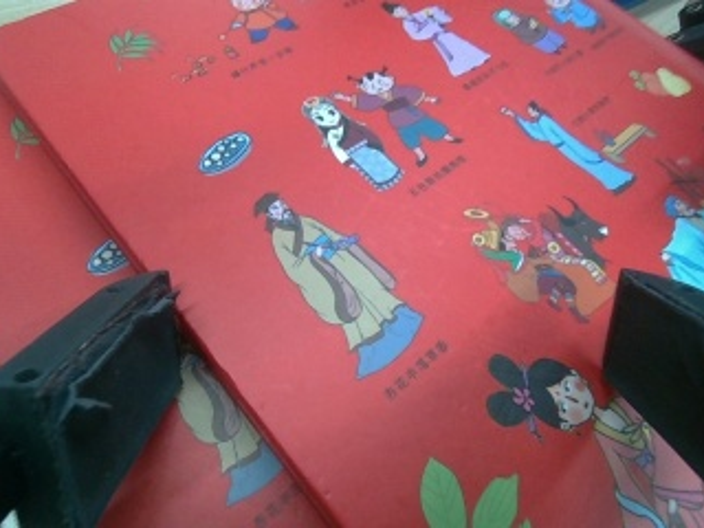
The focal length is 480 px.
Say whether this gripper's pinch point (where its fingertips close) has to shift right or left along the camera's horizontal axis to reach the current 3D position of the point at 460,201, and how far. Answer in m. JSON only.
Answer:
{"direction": "right", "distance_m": 0.018}

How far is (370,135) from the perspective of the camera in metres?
0.118

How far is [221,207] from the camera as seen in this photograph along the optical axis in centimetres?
10.0

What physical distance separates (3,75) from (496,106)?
125mm

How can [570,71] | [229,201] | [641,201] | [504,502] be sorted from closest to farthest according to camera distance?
1. [504,502]
2. [229,201]
3. [641,201]
4. [570,71]

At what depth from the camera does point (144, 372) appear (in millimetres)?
72

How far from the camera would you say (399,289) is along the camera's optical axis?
3.79 inches

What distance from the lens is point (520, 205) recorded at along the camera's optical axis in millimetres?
113

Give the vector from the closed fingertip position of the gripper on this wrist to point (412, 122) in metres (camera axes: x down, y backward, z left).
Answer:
(-0.044, -0.010, -0.008)

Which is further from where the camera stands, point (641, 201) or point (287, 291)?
point (641, 201)

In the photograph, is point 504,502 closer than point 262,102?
Yes

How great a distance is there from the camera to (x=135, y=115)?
0.109 meters

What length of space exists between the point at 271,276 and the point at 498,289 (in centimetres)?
4.7

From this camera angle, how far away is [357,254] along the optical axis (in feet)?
0.324

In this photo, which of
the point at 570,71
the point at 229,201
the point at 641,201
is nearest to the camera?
the point at 229,201

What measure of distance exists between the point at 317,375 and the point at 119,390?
33mm

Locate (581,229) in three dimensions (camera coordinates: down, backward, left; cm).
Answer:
(-0.8, -11.2, -5.3)

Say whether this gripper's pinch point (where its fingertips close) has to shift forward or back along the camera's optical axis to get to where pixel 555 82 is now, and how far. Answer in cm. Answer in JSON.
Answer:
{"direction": "forward", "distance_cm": 3.3}

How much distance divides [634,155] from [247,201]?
10.7 cm

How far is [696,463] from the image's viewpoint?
0.237ft

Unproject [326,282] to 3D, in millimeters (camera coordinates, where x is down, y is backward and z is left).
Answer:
(4, -94, 5)

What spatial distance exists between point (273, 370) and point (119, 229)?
42mm

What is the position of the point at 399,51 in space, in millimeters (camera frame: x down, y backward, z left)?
(-63, -142, -14)

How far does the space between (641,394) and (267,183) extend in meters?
0.082

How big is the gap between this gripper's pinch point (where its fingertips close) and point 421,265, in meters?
0.017

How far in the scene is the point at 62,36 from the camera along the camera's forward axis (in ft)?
0.396
